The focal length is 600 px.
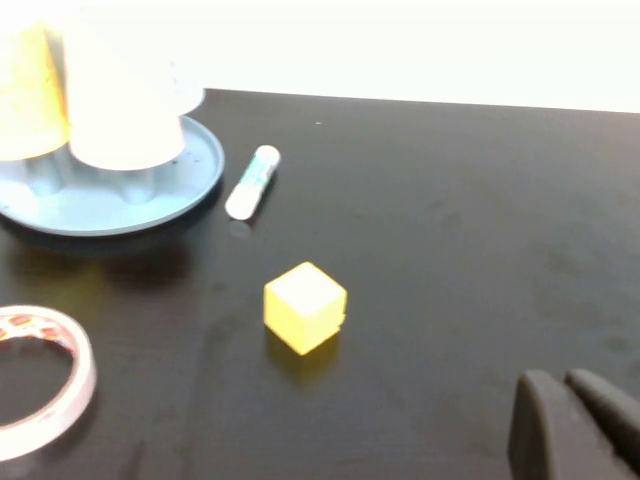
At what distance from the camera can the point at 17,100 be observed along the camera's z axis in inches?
16.03

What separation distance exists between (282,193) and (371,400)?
217 mm

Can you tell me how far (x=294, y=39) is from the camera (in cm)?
63.6

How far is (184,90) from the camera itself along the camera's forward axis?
1.569 ft

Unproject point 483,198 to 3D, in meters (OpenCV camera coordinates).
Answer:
(0.153, -0.043, 0.541)

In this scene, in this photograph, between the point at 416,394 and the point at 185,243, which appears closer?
the point at 416,394

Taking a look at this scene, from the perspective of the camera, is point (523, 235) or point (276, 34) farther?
point (276, 34)

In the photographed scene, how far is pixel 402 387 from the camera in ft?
1.23

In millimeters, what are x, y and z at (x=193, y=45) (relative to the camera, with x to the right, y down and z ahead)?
(-124, -212, 639)

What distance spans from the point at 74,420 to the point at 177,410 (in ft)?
0.18

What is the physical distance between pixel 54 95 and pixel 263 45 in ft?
0.90

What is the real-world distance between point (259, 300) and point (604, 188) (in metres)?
0.36

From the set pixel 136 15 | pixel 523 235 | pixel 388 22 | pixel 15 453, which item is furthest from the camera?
pixel 388 22

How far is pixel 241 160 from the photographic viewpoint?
0.55 m

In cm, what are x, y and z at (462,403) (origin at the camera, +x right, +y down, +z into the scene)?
(9.2, 9.6, 37.0)

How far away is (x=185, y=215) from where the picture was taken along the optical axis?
0.49 metres

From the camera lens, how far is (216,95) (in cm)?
64.5

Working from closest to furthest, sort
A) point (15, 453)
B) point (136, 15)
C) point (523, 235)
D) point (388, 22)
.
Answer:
point (15, 453), point (136, 15), point (523, 235), point (388, 22)

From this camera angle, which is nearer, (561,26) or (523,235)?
(523,235)

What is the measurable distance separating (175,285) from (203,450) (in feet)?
0.44

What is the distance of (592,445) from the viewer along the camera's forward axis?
86mm

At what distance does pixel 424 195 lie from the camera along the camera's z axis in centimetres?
53.7

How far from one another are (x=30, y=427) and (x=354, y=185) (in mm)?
326
